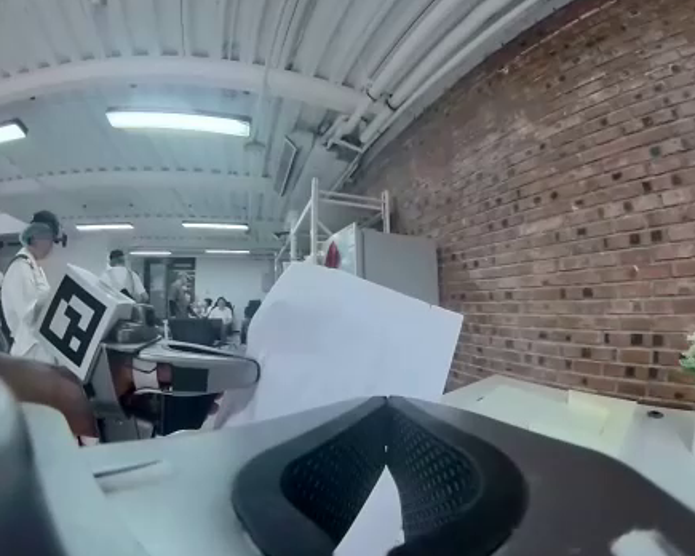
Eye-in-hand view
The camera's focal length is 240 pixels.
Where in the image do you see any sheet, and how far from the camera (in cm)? (347, 339), 23.1cm
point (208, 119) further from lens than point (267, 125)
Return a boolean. False
